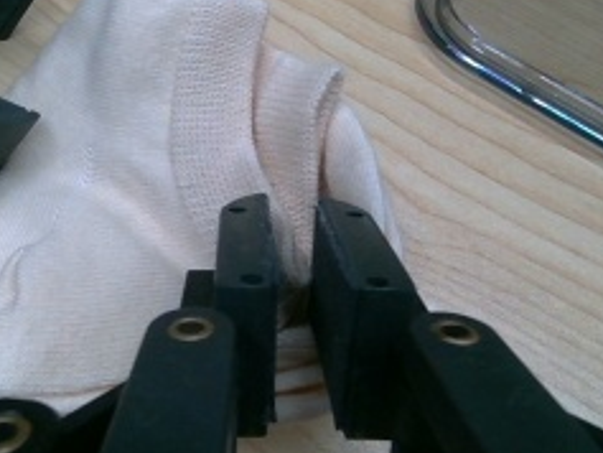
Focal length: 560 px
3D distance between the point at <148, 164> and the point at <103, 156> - 1 centimeter
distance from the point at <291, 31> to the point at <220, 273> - 11 centimeters
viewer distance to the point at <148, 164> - 10 centimeters
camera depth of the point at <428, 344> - 7 centimeters
